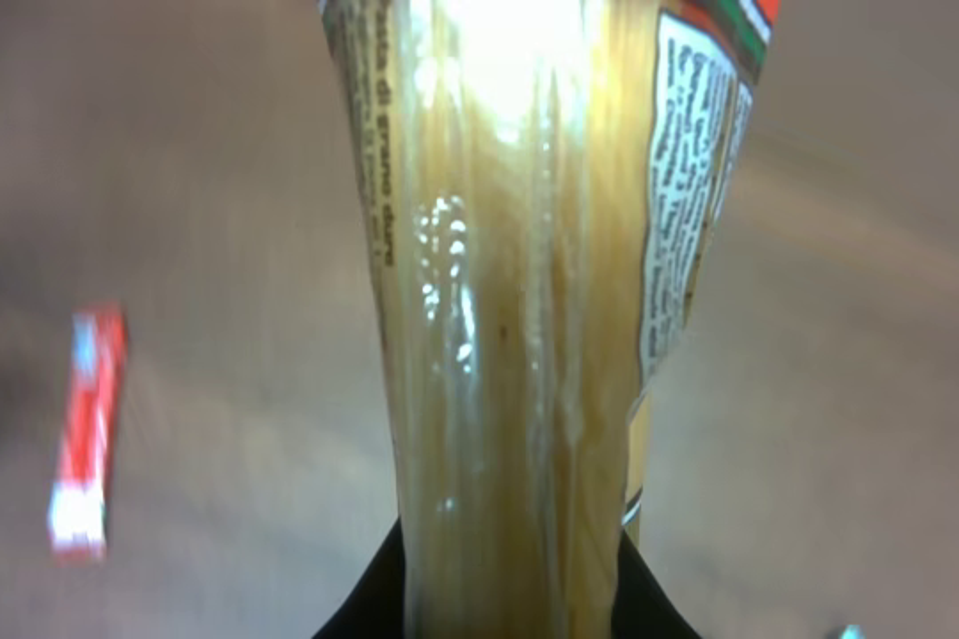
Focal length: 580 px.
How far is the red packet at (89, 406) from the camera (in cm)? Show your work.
Physical span ≈ 17.7 cm
Edges: (74, 556), (99, 308)
Span in pixels = √((99 - 74)² + (556 - 308)²) = 249 px
Distance = focal length · physical span / span in pixels = 580 · 17.7 / 249 = 41.2 cm
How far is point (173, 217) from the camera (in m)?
0.47
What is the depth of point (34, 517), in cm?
39.3
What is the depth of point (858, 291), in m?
0.51
